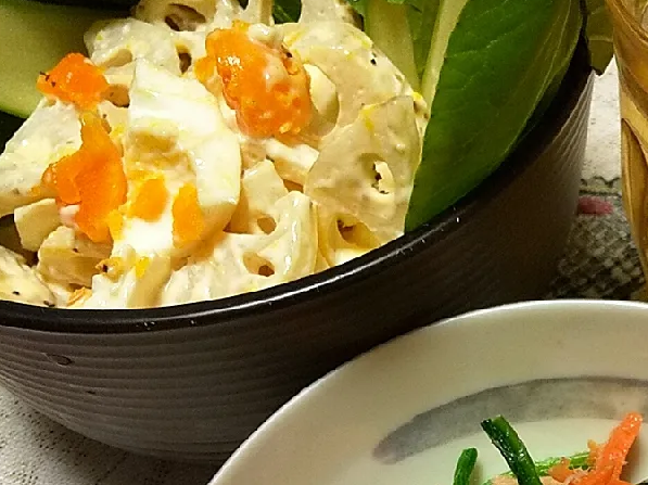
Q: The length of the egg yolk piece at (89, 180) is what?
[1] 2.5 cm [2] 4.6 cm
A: 1
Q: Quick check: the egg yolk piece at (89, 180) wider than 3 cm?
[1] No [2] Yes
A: 1
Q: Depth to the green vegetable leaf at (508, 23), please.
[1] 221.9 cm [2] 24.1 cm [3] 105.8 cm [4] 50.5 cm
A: 2
